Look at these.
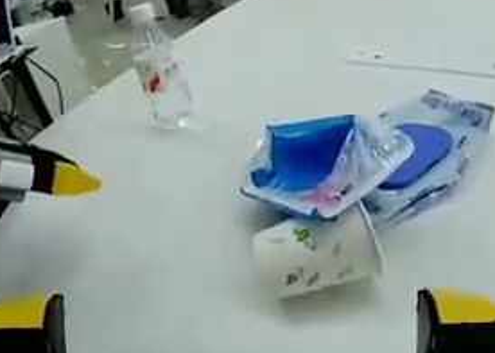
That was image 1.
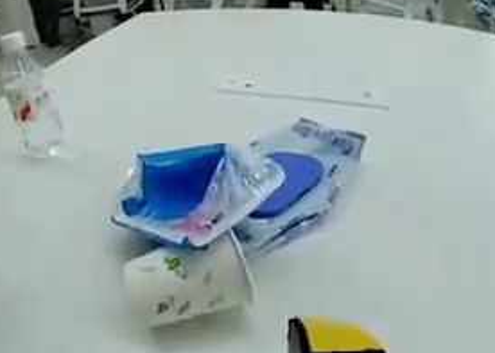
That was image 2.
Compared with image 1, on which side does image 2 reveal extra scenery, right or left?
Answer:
Right.
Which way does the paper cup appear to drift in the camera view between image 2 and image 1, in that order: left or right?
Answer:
Right.
